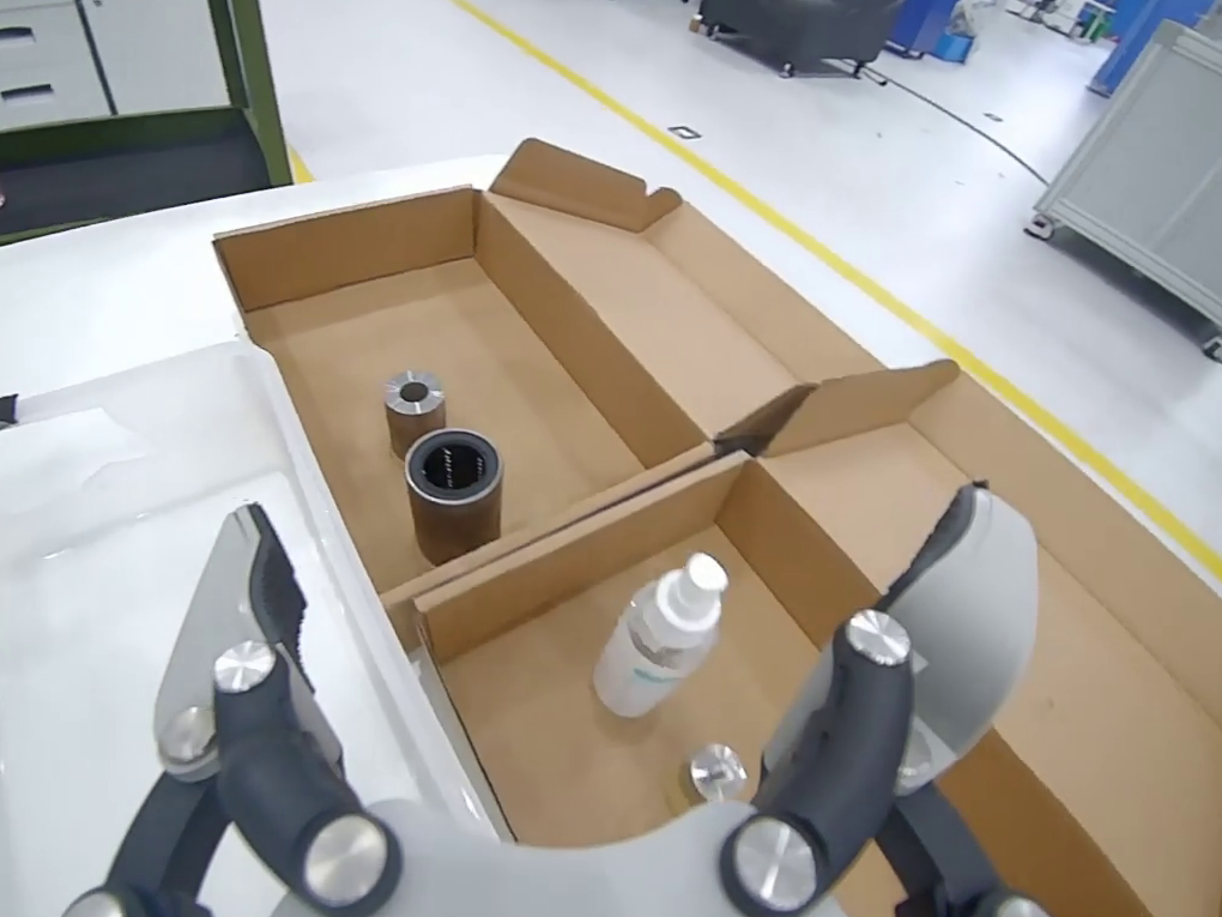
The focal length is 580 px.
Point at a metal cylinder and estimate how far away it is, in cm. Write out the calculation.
Pixel: (454, 471)
Edge pixels: (410, 501), (501, 486)
Apparent size = √((501 - 410)² + (501 - 486)²) = 92 px
Real size ≈ 4.7 cm
Distance from the camera = focal length · real size / apparent size = 580 · 4.7 / 92 = 29.6 cm
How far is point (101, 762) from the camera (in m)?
0.261
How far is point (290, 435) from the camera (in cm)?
27.8
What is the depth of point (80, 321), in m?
0.424
